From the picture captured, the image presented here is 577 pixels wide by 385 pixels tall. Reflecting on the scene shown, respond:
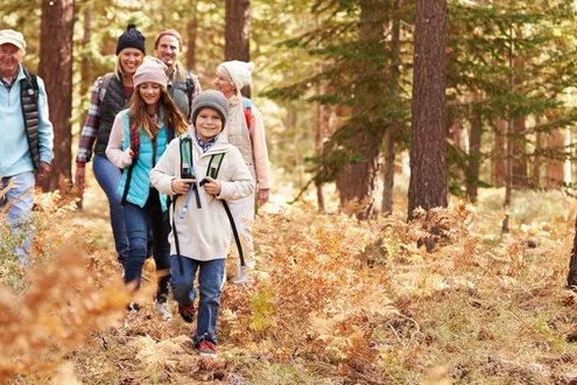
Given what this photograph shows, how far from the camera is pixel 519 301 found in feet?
24.1

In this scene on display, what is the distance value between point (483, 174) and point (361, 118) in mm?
22577

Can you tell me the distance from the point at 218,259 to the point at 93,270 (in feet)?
4.81

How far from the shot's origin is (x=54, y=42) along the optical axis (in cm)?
1347

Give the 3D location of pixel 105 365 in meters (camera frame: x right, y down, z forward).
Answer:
(-1.16, 1.10, 5.02)

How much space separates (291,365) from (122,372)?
1.15 m

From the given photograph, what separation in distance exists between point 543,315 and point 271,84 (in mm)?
15754

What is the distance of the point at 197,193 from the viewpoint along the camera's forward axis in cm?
613

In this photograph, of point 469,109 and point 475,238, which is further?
point 469,109

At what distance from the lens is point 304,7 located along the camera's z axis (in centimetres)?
1761

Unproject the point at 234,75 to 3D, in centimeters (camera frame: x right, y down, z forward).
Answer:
(-54, -117, 787)

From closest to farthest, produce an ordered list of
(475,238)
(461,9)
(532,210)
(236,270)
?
1. (475,238)
2. (236,270)
3. (461,9)
4. (532,210)

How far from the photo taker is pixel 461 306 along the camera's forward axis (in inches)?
265

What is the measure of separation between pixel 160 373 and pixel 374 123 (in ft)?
27.6

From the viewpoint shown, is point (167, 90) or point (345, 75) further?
point (345, 75)

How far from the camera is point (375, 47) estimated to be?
1279 cm

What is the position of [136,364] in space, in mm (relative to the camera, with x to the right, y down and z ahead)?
(-1061, 1204, 5525)

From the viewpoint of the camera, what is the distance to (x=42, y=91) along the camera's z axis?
26.8ft

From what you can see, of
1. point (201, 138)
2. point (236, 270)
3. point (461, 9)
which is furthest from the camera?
point (461, 9)

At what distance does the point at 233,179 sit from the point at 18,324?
122 inches

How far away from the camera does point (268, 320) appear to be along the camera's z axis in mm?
5948

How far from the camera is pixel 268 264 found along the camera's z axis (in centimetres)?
667

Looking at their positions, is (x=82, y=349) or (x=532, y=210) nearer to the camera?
(x=82, y=349)
